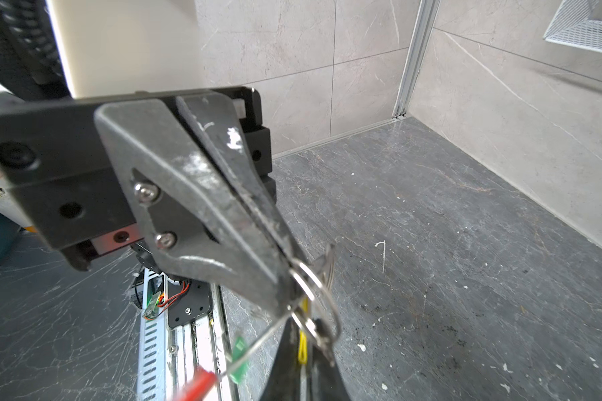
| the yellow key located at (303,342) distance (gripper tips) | 19 millimeters. |
